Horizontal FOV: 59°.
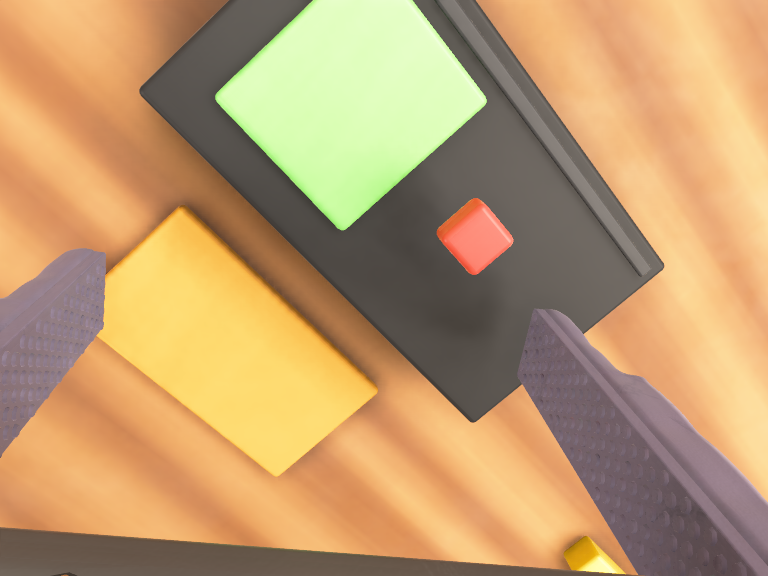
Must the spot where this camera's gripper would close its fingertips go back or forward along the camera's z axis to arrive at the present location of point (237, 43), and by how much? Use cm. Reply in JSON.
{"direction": "back", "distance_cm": 1.9}

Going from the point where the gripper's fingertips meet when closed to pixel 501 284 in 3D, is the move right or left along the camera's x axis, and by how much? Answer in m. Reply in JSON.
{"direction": "right", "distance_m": 0.059}

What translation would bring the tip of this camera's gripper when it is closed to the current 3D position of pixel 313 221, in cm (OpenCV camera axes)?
(-0.4, -3.0, 0.4)

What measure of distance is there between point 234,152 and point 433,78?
0.062 meters

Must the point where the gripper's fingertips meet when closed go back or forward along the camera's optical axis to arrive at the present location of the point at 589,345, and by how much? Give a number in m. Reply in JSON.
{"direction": "back", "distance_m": 0.020}

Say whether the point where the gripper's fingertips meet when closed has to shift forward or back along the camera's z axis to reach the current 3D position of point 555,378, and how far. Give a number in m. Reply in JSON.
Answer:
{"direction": "back", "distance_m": 0.020}

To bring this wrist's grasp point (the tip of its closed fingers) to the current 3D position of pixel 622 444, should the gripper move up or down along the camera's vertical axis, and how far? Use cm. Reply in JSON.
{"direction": "down", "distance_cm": 2.5}

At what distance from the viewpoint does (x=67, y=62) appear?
0.223m

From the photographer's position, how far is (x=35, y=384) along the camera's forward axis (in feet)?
0.497

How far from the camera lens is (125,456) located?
0.281 m

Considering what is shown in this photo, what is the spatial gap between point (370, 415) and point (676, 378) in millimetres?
143

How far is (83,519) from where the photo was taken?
288 millimetres

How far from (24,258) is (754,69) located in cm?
28.5

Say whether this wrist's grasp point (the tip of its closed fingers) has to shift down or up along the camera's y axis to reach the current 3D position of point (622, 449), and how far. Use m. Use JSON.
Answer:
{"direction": "down", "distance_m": 0.026}

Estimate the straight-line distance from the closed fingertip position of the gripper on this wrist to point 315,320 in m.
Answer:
0.065

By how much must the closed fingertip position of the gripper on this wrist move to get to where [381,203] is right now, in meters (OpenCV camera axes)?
(0.018, -0.036, 0.005)

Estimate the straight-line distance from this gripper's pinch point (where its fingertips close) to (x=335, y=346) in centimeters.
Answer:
6.9

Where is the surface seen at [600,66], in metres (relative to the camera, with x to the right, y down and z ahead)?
(0.081, -0.083, 0.252)

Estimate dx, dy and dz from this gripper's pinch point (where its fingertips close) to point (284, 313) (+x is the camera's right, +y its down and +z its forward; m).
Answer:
(-0.020, 0.001, 0.055)

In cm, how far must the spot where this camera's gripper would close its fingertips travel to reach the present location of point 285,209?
3.5
